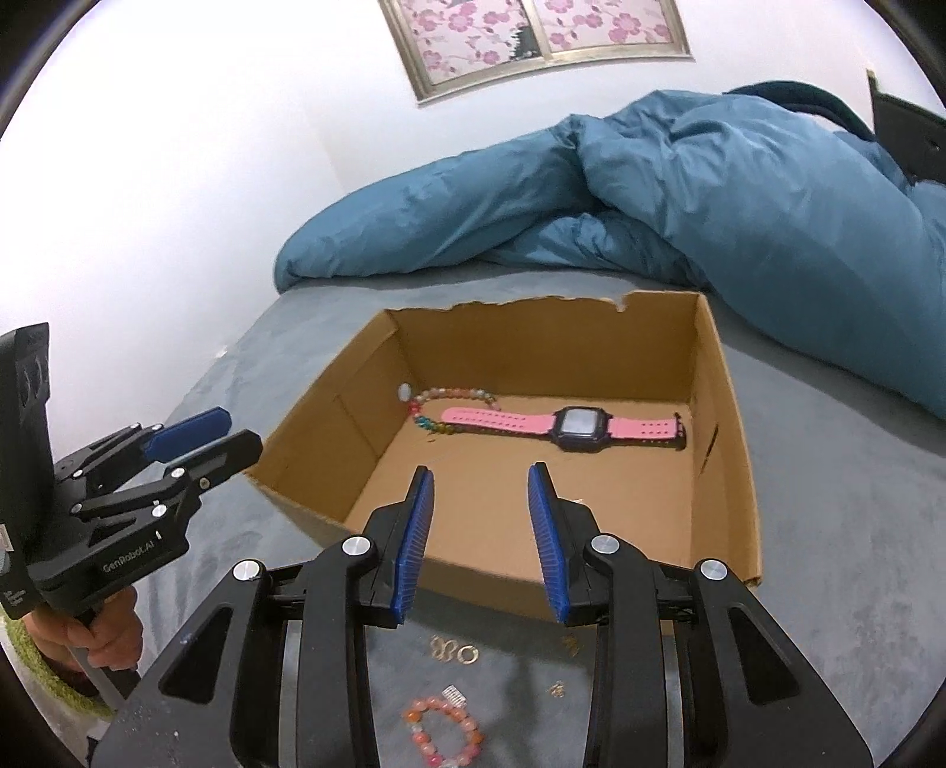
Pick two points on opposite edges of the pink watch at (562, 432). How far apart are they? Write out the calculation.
Physical size ≈ 3.6 cm
Endpoints: (562, 449), (564, 407)
Size in the image = √((564 - 562)² + (449 - 407)²) = 42 px
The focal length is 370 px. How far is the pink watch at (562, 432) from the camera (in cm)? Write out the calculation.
Distance = focal length · physical size / size in the image = 370 · 3.6 / 42 = 31.7 cm
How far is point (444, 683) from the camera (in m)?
0.179
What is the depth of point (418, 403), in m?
0.390
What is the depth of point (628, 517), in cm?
24.7
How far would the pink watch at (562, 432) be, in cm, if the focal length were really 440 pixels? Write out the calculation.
Distance = focal length · physical size / size in the image = 440 · 3.6 / 42 = 37.7 cm
